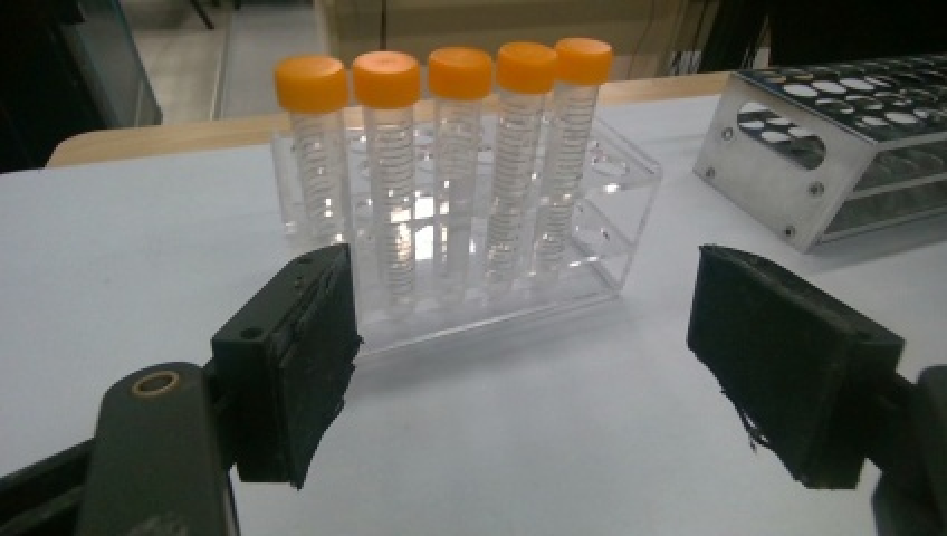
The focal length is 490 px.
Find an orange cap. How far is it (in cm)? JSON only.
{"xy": [385, 72], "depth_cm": 14.2}
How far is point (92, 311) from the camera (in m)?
0.224
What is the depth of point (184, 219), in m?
0.281
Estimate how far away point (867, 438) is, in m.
0.068
